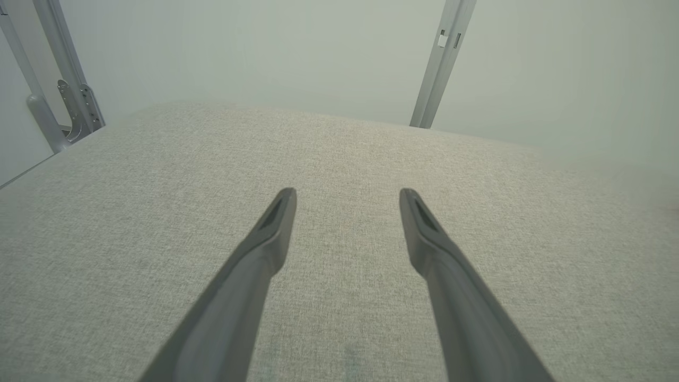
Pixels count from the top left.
is pixel x=380, y=360 behind pixel x=359, y=77 depth-wise
Answer yes or no.

No.

Which is farther from the spot the photo was taken from, pixel x=486, y=36 or pixel x=291, y=302? Tell me briefly.

Looks like pixel x=486, y=36.

At what distance from the camera does pixel x=318, y=138 appear (millimeters)? Tell me briefly.

355 millimetres, roughly.

Which of pixel x=299, y=289 and pixel x=603, y=87 is at the front, depth-wise? Tell me briefly.

Pixel x=299, y=289, it seems.

